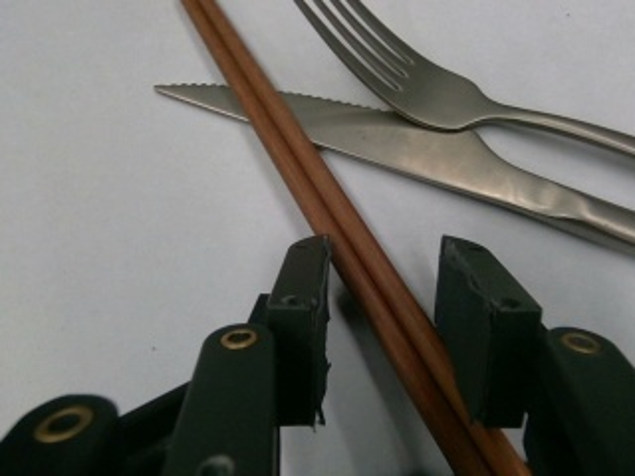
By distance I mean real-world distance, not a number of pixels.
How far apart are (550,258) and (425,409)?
0.06m

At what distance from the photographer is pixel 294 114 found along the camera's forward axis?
0.416ft

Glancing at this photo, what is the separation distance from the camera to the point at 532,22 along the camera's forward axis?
13.3cm

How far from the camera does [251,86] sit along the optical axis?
13.0 centimetres

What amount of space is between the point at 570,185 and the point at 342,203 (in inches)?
2.66

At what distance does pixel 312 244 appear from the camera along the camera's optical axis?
89 mm

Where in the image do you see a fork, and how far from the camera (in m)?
[457, 94], 0.124 m

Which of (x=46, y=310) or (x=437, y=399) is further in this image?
(x=46, y=310)

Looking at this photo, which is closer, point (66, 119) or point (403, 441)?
point (403, 441)

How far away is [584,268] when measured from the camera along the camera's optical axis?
10.8cm

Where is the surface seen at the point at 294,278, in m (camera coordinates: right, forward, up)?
(-0.004, 0.077, -0.007)

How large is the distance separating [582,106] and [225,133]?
105 millimetres

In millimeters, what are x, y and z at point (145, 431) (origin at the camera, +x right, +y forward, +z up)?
(-25, 64, -28)

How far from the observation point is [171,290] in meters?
0.11

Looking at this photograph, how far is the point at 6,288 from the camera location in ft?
0.38

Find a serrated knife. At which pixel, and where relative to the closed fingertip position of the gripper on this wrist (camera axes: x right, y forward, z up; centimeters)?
(437, 153), offset (1.9, 0.8, 3.0)

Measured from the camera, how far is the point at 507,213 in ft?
0.38

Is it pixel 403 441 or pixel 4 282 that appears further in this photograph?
pixel 4 282

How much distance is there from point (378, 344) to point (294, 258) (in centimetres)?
2.8
